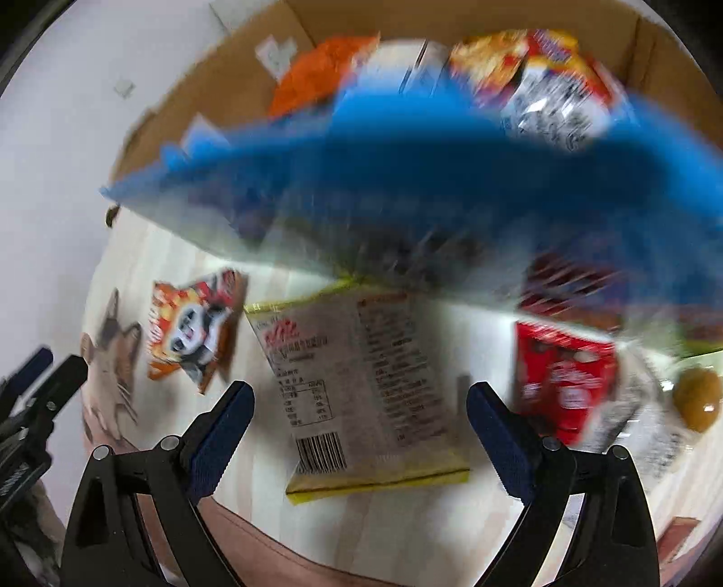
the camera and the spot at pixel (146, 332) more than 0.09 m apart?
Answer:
yep
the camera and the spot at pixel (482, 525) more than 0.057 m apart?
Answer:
yep
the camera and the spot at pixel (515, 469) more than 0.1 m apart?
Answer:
nope
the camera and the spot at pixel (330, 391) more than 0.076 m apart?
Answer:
yep
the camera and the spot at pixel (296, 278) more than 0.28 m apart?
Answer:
nope
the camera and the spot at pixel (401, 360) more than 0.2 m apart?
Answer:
nope
